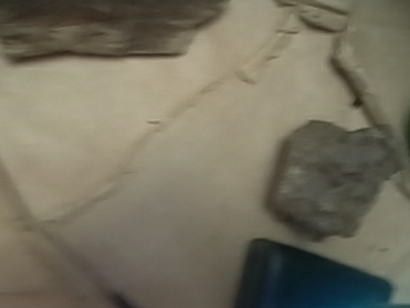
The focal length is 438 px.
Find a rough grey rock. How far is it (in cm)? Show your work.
Pixel: (328, 176)
Opposite edges: (283, 141), (373, 202)
Size in the image = √((373 - 283)² + (202 - 141)²) = 109 px
True size ≈ 3.1 cm
Distance = focal length · true size / size in the image = 438 · 3.1 / 109 = 12.5 cm
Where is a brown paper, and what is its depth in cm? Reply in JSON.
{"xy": [148, 199], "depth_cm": 13.6}
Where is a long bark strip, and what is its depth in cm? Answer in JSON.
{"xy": [98, 7], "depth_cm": 11.5}
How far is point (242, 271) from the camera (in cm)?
14.1
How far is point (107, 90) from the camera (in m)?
0.132
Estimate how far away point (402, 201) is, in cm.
14.7
